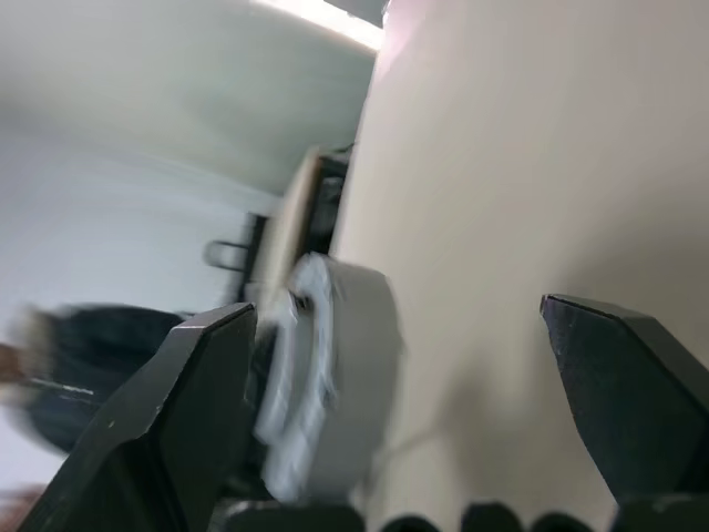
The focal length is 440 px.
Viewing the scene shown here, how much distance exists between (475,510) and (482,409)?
13.6cm

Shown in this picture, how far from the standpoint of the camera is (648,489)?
69mm

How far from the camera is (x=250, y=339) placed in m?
0.10

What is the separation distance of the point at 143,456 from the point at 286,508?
21 mm

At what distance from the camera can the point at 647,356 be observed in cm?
6.9

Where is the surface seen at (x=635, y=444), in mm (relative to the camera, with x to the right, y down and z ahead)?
(49, 30, 72)

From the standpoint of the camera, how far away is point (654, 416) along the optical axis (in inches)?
2.68

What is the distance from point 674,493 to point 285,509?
0.192 ft

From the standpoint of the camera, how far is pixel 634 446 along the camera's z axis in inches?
2.85

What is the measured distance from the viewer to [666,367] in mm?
66

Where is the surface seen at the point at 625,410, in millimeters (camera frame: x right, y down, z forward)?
(48, 25, 74)

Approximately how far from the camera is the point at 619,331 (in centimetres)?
7.6

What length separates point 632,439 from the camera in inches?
2.87

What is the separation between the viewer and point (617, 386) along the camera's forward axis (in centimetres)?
7.6

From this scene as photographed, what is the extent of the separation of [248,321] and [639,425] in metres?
0.08

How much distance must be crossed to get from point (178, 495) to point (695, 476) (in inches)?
2.94

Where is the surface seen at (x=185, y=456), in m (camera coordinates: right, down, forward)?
(-0.025, 0.029, 0.065)
